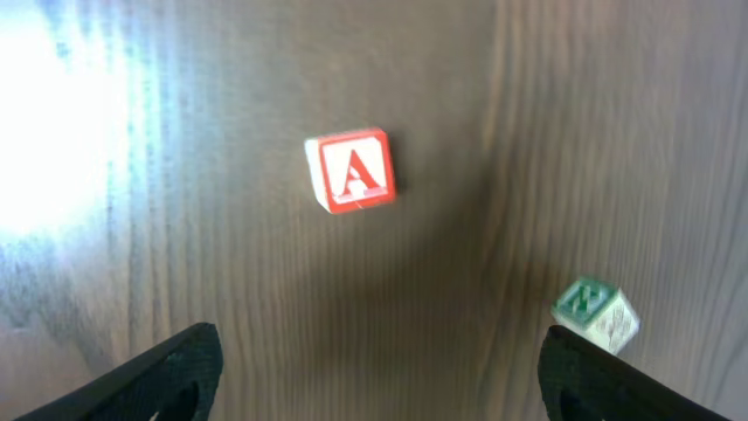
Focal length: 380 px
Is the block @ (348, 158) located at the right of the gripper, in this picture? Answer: No
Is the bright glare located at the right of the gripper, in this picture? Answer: No
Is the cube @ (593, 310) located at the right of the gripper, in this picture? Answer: Yes
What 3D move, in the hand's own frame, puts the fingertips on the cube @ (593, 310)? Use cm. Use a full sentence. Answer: Go 12.7 cm to the right, 7.6 cm down and 10.2 cm forward.
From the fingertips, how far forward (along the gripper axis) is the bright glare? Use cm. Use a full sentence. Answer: Measured along the approach axis, the fingertips are short of the bright glare by 8.2 cm.
